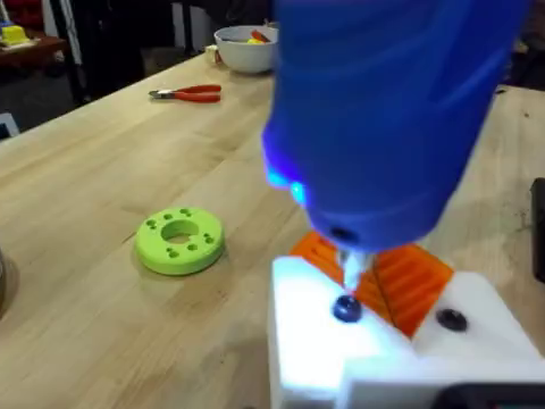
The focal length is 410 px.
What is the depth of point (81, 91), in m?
2.848
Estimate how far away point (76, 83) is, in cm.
277.7
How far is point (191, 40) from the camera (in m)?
3.131
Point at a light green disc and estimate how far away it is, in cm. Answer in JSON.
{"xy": [179, 240], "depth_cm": 43.4}
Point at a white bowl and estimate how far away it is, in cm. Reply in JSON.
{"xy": [243, 48], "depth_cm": 80.9}
